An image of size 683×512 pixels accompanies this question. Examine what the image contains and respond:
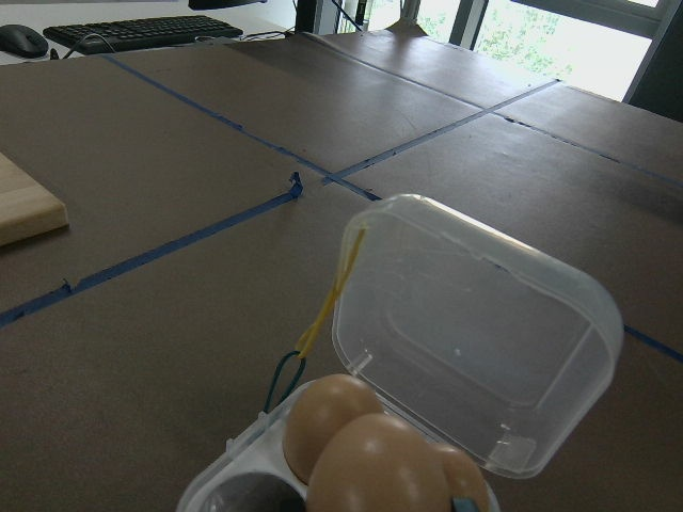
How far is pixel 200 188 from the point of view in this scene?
1.418 ft

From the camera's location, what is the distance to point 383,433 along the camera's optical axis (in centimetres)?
15.7

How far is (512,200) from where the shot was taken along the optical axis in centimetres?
53.2

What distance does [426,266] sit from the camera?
19.4 centimetres

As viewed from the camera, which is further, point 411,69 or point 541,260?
point 411,69

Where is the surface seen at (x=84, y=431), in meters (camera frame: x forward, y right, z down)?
(0.233, -0.121, 0.081)

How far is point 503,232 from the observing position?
1.543 feet

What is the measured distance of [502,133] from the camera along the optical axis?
70.5 centimetres

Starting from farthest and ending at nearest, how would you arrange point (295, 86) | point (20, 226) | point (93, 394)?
point (295, 86) > point (20, 226) > point (93, 394)

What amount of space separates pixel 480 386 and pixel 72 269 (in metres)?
0.262

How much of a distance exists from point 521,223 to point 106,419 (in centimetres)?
40.1

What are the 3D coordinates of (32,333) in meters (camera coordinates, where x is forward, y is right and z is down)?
(0.274, -0.171, 0.041)

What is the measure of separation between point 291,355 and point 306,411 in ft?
0.318

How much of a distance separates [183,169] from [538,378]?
36.6 cm

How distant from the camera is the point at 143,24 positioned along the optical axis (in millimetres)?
1120

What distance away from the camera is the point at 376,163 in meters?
0.542

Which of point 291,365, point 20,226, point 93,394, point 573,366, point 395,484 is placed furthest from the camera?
point 20,226

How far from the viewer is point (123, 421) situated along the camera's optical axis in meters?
0.241

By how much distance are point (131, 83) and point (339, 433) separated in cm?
57.4

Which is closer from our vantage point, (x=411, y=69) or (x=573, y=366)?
(x=573, y=366)

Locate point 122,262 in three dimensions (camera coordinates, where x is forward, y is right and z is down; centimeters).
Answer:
(33.5, -14.8, 0.3)

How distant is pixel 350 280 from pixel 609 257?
361mm

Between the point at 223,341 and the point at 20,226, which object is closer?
the point at 223,341
